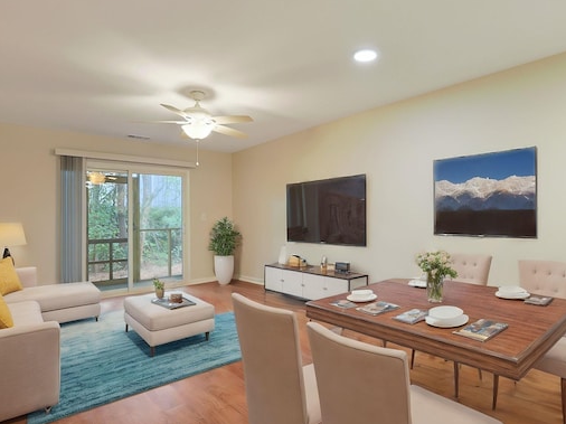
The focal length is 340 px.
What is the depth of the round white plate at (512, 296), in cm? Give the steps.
Opposite edges: (494, 295), (530, 296)
Actual size ≈ 21.7 cm
Apparent size = √((530 − 494)² + (296 − 295)²) = 36 px
Depth = focal length × actual size ÷ apparent size = 340 × 21.7 ÷ 36 = 204.9 cm
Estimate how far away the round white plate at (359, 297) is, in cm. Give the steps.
Opposite edges: (346, 298), (376, 298)
Actual size ≈ 18.5 cm
Apparent size = 376 − 346 = 30 px
Depth = focal length × actual size ÷ apparent size = 340 × 18.5 ÷ 30 = 209.7 cm
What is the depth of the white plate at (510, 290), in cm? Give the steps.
Opposite edges: (495, 292), (529, 292)
Actual size ≈ 21.3 cm
Apparent size = 529 − 495 = 34 px
Depth = focal length × actual size ÷ apparent size = 340 × 21.3 ÷ 34 = 213.0 cm
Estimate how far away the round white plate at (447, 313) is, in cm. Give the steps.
Opposite edges: (428, 312), (463, 312)
Actual size ≈ 17.7 cm
Apparent size = 463 − 428 = 35 px
Depth = focal length × actual size ÷ apparent size = 340 × 17.7 ÷ 35 = 171.9 cm
